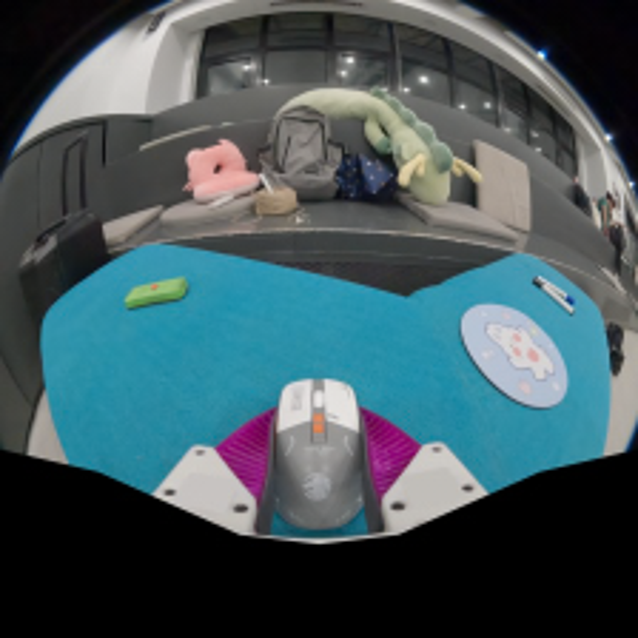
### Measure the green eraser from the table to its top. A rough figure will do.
I'd say 1 in.

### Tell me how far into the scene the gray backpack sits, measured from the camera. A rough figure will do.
I'd estimate 33 in.

